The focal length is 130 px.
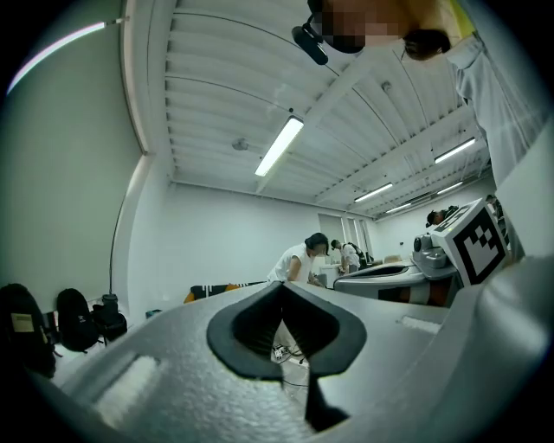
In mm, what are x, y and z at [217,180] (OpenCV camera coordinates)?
(-1362, -884, 2756)

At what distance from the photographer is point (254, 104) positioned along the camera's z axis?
130.9 centimetres

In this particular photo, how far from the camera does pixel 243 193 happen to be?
3.132 metres

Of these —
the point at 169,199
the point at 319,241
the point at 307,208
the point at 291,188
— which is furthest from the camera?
the point at 307,208

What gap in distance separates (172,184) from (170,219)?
2.534 feet

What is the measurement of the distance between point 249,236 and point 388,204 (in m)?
5.564

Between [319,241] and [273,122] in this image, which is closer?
[319,241]

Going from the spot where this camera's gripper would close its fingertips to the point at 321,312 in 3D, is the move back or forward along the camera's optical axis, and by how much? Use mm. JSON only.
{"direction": "back", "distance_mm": 46}

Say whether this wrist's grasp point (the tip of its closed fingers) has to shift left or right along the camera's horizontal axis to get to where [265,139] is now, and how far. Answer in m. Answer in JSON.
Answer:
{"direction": "left", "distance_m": 0.207}

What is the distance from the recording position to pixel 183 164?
216.5cm

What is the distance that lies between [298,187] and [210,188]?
217.0cm

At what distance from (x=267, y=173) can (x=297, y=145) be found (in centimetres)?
78.8

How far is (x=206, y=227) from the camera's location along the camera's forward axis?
98.46 inches

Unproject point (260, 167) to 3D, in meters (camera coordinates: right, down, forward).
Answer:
(-0.284, -0.832, 2.005)

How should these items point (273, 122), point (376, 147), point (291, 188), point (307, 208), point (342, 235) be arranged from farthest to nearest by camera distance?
point (342, 235)
point (307, 208)
point (291, 188)
point (376, 147)
point (273, 122)

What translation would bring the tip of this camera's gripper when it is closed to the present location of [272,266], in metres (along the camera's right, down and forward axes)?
(-0.139, 1.048, 2.814)

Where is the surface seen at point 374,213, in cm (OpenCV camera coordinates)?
(437.3, -27.5, 517.5)

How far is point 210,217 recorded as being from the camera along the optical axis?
259.7 centimetres

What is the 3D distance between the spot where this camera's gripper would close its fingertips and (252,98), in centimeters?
190.5

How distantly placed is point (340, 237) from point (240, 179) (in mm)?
3940

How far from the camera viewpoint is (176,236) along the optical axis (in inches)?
84.47

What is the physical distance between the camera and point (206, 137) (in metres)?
1.688

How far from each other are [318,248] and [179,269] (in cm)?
243.8

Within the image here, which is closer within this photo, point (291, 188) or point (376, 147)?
point (376, 147)

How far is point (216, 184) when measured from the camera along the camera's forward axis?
107.30 inches

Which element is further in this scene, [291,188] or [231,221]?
[291,188]

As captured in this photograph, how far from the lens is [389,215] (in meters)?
4.885
